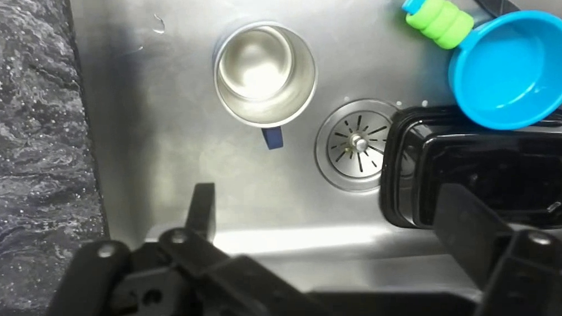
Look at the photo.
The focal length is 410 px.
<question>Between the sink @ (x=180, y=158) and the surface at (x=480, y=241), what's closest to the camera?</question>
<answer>When the sink @ (x=180, y=158) and the surface at (x=480, y=241) are compared by distance to the camera, the closer is the surface at (x=480, y=241).</answer>
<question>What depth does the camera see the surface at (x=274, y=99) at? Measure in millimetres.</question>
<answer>The surface at (x=274, y=99) is at a depth of 426 millimetres.</answer>
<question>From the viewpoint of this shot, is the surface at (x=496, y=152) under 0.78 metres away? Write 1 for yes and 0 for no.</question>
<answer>1</answer>
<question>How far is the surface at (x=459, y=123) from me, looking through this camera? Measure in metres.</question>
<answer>The surface at (x=459, y=123) sits 0.450 metres from the camera.</answer>
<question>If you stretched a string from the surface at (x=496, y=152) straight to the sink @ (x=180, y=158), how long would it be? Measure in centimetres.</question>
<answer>The straight-line distance between the surface at (x=496, y=152) and the sink @ (x=180, y=158) is 33.6 centimetres.</answer>
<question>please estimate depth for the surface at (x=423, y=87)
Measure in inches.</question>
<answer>The distance between the lens and the surface at (x=423, y=87) is 18.1 inches.</answer>
